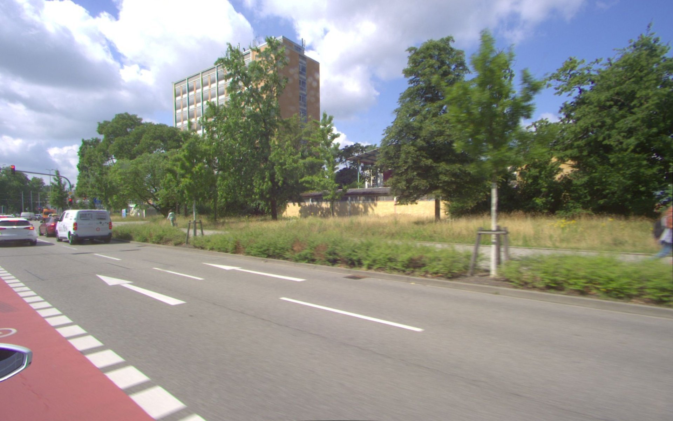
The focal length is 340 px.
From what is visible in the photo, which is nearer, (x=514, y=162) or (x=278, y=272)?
(x=514, y=162)

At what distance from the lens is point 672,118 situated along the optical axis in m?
17.2

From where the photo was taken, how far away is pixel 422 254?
8.84 metres

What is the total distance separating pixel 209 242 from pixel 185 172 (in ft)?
12.3

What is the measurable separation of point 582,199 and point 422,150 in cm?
1062

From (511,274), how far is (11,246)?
72.0 ft

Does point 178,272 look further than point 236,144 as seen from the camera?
No

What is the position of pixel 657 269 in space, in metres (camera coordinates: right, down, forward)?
(5.55, 0.88, 5.97)

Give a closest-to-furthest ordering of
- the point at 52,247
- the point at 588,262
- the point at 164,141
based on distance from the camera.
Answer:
the point at 588,262 < the point at 52,247 < the point at 164,141

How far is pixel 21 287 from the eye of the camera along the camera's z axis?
743cm

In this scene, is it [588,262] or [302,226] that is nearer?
[588,262]

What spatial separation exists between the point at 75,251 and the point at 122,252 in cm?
230

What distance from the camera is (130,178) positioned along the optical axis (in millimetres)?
40009

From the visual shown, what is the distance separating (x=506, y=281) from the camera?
7.31 m

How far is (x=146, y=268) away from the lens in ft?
33.3

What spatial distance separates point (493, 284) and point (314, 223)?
586 inches

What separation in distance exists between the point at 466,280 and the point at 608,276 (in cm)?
254

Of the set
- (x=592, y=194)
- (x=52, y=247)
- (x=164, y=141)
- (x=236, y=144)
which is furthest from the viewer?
(x=164, y=141)

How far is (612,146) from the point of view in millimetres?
21672

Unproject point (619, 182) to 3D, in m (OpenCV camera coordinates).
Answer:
(14.01, -1.66, 17.08)

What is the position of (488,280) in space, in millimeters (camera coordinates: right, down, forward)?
(3298, 1335, 7493)

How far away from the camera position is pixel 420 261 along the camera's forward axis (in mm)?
8618

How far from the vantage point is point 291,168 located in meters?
25.8
